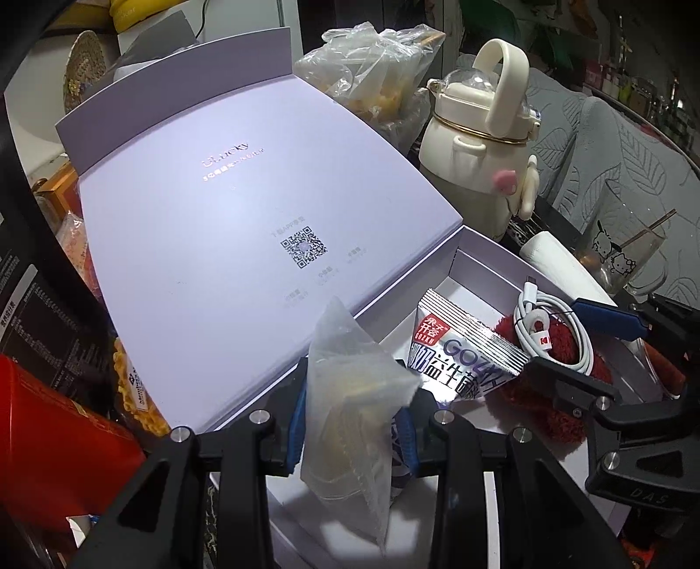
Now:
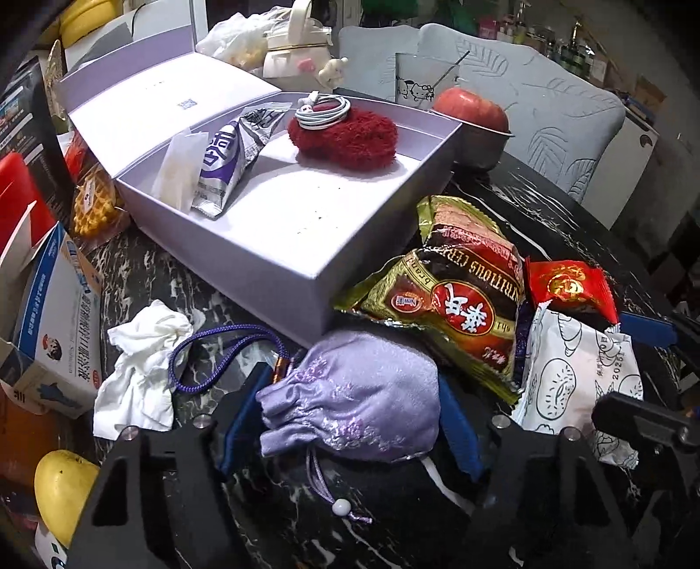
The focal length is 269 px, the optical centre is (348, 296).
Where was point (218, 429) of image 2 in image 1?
on the gripper
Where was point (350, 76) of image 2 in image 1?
hidden
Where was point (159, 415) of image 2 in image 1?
out of view
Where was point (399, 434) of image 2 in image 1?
out of view
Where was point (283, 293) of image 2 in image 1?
out of view
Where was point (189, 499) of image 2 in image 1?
on the gripper
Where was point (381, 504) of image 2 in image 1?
out of view
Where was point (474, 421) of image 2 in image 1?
on the gripper
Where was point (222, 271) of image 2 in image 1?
out of view
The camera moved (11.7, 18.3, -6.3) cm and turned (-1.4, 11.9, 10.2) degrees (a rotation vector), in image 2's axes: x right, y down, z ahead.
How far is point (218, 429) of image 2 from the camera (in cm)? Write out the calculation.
In image 1: it moves with the camera, so can't triangulate
Estimated depth: about 6.9 cm
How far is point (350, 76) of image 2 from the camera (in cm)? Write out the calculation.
In image 1: hidden, so can't triangulate
Estimated depth: about 68.6 cm
